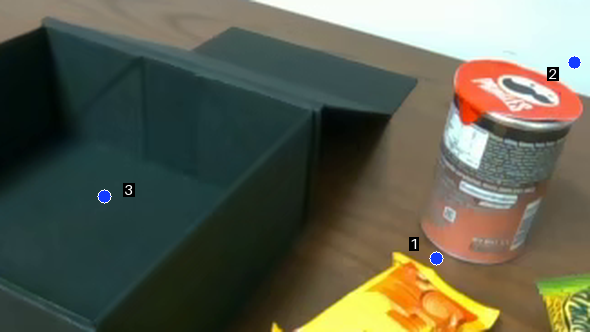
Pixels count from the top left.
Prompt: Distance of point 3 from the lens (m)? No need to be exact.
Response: 0.37 m.

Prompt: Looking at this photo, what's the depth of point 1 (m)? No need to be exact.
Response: 0.35 m.

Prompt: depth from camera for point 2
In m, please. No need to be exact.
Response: 0.58 m.

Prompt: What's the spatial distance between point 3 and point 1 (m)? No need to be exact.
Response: 0.21 m.

